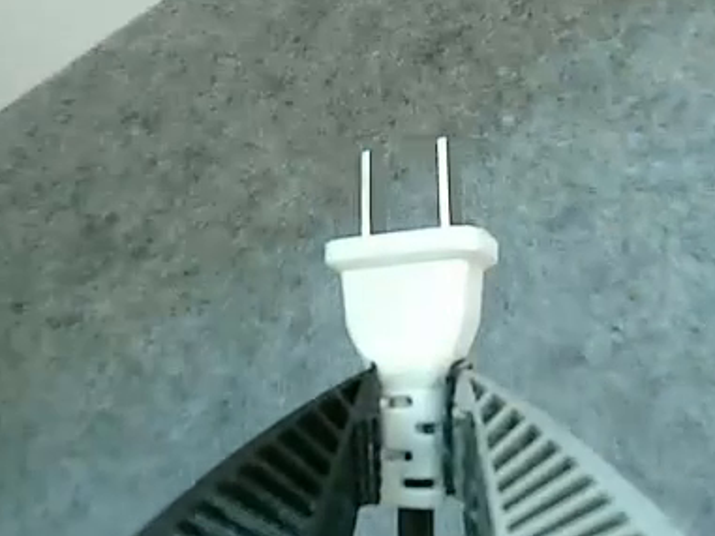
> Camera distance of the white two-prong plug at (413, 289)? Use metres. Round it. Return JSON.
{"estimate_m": 0.14}
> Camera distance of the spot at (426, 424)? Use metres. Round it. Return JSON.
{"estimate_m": 0.13}
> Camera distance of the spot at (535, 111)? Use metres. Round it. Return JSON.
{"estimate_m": 0.21}
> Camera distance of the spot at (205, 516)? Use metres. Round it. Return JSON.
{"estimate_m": 0.10}
